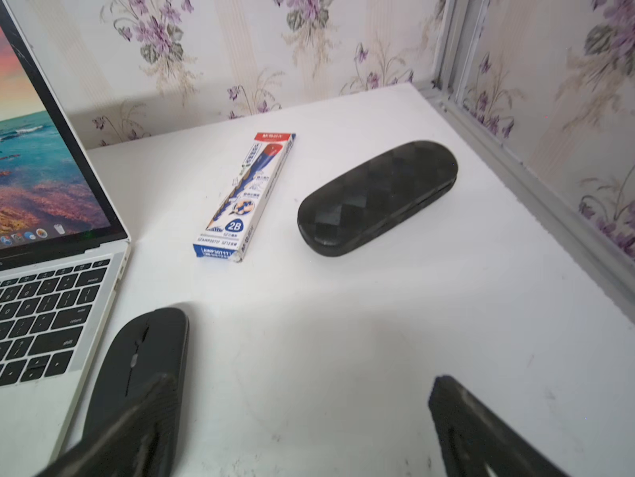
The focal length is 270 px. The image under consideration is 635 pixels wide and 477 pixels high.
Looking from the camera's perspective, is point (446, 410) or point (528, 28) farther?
point (528, 28)

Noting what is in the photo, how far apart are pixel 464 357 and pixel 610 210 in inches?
8.69

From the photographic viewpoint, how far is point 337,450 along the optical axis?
0.504 ft

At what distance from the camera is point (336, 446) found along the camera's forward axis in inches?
6.09

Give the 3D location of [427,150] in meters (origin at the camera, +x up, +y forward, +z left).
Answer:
(0.076, 0.253, -0.099)

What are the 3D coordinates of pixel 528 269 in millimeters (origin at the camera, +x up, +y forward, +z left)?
(-22, 212, -156)

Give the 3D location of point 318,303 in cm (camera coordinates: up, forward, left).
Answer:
(-4.7, 20.8, 0.0)

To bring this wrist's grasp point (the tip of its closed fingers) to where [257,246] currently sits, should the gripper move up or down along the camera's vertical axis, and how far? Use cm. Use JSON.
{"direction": "up", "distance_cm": 4.3}

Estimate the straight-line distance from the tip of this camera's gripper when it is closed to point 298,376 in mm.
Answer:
91

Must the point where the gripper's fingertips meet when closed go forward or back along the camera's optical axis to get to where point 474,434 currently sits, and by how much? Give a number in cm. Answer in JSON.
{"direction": "back", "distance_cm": 1.9}

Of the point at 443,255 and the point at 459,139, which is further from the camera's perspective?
the point at 459,139

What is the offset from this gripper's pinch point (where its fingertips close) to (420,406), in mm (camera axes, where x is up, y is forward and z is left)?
(-43, 69, -67)

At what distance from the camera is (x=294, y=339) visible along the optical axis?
7.61 inches

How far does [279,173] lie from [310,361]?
0.20m

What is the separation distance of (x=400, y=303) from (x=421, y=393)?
5.6cm

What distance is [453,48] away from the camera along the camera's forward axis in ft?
1.37

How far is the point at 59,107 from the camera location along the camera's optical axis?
7.75 inches

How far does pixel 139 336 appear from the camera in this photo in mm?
189

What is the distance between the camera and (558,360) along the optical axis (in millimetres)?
174

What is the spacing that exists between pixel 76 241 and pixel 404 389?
1.043 ft

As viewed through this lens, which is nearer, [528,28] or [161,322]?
[161,322]

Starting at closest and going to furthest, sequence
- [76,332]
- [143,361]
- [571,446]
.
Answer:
[571,446]
[143,361]
[76,332]

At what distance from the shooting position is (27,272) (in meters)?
0.24

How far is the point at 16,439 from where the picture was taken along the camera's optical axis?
0.16m

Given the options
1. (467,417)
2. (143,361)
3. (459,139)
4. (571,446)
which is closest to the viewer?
(467,417)

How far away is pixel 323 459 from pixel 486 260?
0.18m

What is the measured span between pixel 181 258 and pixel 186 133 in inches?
9.58
